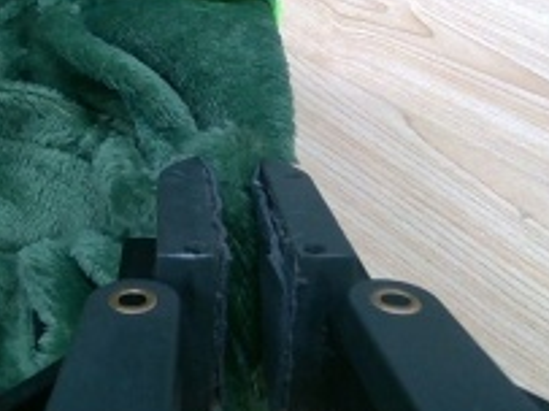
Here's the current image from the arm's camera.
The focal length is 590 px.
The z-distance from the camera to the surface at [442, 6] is 28.3 centimetres.
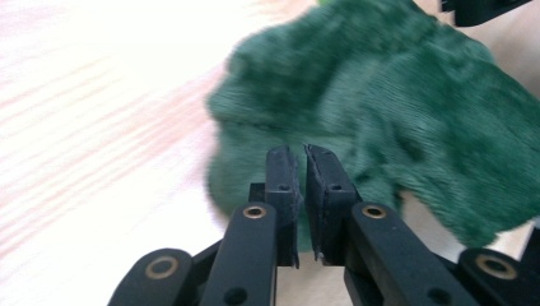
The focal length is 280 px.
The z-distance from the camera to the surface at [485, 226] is 9.5 centimetres.
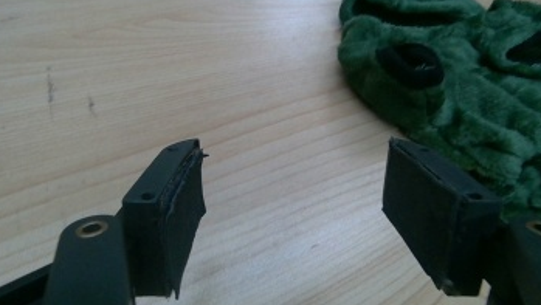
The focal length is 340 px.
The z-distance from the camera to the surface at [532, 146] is 18.1 centimetres.
